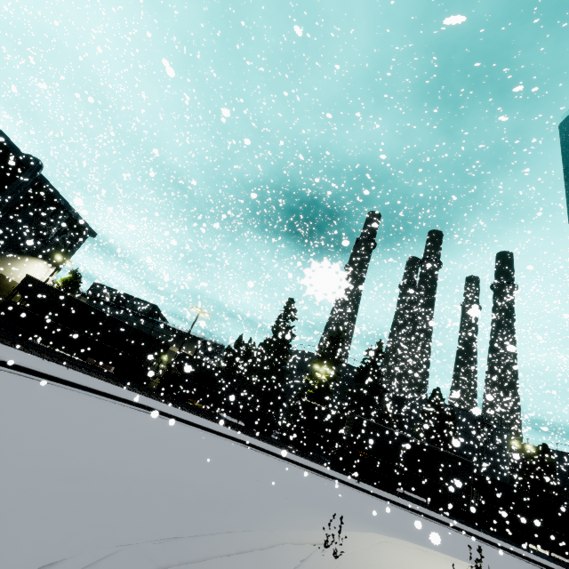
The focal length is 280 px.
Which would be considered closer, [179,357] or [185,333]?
[179,357]

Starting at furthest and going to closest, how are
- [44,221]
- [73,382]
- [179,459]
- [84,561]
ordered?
1. [44,221]
2. [73,382]
3. [179,459]
4. [84,561]

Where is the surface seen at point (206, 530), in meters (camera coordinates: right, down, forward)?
(-1.11, 3.50, 4.05)

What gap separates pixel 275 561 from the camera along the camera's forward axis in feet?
10.8

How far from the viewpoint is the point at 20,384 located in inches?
330

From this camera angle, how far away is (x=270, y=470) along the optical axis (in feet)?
39.1

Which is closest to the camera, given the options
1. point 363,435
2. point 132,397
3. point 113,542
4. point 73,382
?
point 113,542

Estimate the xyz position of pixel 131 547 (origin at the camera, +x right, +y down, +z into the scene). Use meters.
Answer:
(-1.28, 2.20, 2.38)

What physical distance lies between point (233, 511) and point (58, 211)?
141ft

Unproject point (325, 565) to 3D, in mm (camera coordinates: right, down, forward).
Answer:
(533, 3628, 3668)

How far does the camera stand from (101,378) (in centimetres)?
1986

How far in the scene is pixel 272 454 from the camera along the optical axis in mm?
17578

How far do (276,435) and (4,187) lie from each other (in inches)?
1557

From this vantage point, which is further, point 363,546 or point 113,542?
point 363,546

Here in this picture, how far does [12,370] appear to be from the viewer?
9.73m

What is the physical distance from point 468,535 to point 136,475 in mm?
22529

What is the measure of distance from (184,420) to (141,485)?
11.7m

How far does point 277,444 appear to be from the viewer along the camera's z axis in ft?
82.7

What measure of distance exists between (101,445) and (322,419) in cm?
2782

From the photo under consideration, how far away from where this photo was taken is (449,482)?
2505cm

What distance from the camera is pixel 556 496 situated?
3606cm

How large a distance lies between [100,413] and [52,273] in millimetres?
35864
